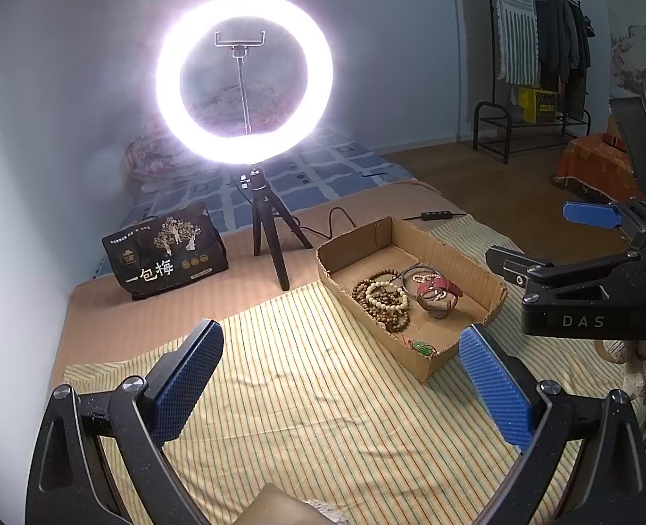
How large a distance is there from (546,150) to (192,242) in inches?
99.15

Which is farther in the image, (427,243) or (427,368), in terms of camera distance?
(427,243)

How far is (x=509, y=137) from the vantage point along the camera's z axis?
4.721 feet

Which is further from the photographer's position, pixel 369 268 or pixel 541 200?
pixel 541 200

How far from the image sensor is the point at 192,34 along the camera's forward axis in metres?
0.267

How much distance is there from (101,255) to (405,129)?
1.944 metres

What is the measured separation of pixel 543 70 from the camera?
4.536ft

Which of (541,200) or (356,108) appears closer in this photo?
(541,200)

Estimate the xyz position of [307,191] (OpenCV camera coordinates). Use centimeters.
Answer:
(-4.7, -20.7, 83.1)

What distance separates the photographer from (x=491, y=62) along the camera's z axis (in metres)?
1.632

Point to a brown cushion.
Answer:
(285, 524)

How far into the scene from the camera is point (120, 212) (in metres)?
0.918

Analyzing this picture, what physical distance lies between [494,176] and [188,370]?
5.974 feet

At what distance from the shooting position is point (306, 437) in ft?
0.966

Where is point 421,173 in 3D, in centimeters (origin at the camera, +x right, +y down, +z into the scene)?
(58.0, -52.4, 159.4)

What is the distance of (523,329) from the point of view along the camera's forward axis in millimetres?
108

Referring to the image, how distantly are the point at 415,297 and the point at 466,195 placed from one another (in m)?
1.142

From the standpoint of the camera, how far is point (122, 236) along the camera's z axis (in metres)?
0.458

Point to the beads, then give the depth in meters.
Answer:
(382, 298), 0.432 meters
